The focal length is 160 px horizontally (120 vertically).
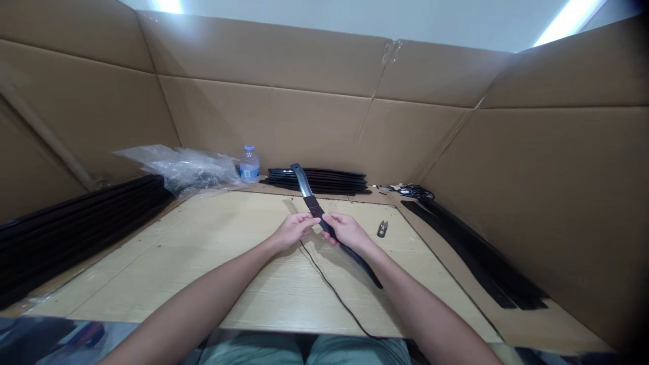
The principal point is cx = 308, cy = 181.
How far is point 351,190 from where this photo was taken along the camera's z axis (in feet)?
2.130

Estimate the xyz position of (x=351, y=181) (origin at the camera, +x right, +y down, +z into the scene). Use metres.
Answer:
(0.178, -0.001, 0.661)

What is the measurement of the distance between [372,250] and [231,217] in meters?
0.388

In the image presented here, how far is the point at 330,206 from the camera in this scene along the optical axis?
571 millimetres

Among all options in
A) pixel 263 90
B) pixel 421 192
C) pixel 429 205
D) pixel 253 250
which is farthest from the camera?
pixel 421 192

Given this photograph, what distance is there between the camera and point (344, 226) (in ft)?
1.033

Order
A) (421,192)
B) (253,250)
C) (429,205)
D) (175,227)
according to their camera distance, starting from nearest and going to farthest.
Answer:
(253,250) → (175,227) → (429,205) → (421,192)

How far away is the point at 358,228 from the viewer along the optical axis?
1.026ft

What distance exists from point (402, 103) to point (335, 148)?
290 millimetres

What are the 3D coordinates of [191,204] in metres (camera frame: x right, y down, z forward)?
(-0.370, 0.094, 0.509)

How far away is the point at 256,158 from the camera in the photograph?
62.1 centimetres

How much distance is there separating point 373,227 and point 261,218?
339 mm

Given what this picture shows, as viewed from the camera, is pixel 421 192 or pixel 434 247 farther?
pixel 421 192

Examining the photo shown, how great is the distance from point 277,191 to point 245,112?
40.8 cm

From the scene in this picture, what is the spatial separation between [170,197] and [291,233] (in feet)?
1.445

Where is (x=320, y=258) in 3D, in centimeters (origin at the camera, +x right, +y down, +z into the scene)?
(2.8, 23.1, 36.3)

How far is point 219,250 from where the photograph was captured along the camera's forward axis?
0.366 m

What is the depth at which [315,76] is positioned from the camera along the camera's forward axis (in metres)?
0.507

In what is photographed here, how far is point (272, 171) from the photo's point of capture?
656 mm

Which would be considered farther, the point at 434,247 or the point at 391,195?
the point at 391,195

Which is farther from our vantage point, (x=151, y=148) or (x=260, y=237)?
(x=151, y=148)

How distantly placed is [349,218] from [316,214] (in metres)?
0.073

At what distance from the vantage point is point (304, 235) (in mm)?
358
